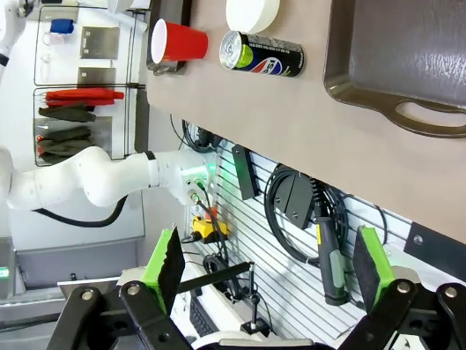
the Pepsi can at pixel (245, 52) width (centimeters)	4.8
